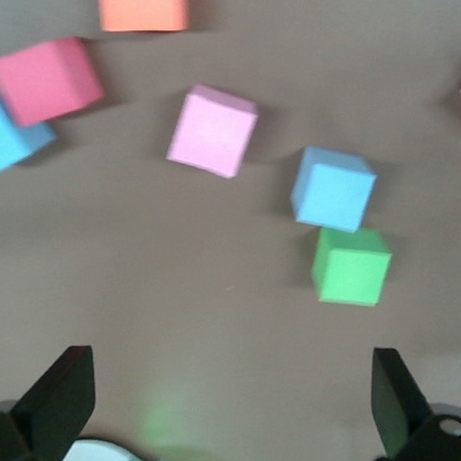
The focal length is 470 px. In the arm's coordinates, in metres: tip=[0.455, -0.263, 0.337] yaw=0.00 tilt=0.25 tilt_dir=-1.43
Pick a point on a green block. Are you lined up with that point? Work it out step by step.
Green block: at (353, 267)
Where the gripper would land: (238, 161)
Gap right in the picture ≈ 0.110 m
Gap up in the picture ≈ -0.115 m
Picture right, in the arm's axes = (cos(yaw), sin(yaw)) = (cos(0.00), sin(0.00)) = (1.000, 0.000)
Picture up, in the arm's axes = (-sin(yaw), cos(yaw)) = (0.000, 1.000)
Move = gap right × picture right + gap up × picture up = 0.110 × (1.000, 0.000) + (-0.115) × (0.000, 1.000) = (0.110, -0.115) m
Goal = tip + move = (0.455, -0.263) + (0.110, -0.115) = (0.565, -0.378) m
Distance to move = √(0.110² + (-0.115)²) = 0.159 m
Lined up (within 0.02 m)? 0.159 ≥ 0.02, so no
